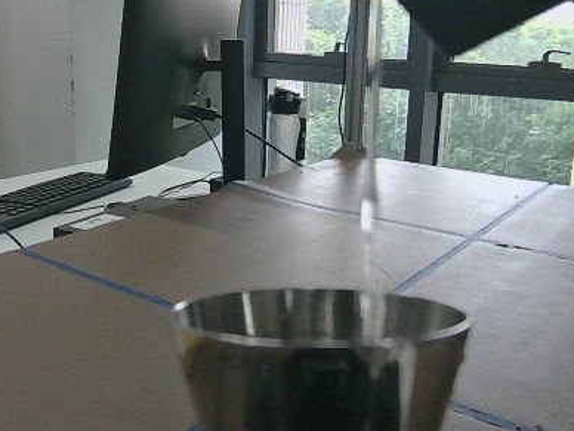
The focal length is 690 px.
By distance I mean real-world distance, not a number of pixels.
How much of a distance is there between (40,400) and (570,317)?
0.49 m

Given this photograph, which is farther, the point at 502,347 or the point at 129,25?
the point at 129,25

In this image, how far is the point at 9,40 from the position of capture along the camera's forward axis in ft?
7.96

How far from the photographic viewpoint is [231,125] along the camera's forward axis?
3.907ft

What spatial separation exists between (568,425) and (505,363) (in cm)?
9.1

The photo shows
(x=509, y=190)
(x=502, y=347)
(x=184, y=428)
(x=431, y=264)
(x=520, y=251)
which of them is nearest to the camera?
(x=184, y=428)

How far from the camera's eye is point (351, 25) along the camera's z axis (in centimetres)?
133.7

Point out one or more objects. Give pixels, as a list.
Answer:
- thin stream (370, 126)

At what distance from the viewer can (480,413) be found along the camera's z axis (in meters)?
0.50

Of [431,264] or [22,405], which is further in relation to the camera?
[431,264]

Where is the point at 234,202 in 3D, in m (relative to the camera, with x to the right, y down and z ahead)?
(-0.079, -0.020, 1.033)

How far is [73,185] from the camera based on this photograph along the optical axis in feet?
4.66

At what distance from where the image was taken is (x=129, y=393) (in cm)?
50.5

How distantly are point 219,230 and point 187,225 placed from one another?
48 millimetres

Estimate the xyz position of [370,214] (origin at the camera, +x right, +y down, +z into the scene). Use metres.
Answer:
(0.112, -0.002, 0.934)

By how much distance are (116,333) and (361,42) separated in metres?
0.91

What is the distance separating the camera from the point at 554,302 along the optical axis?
70.7 cm

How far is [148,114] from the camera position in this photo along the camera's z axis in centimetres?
103.5
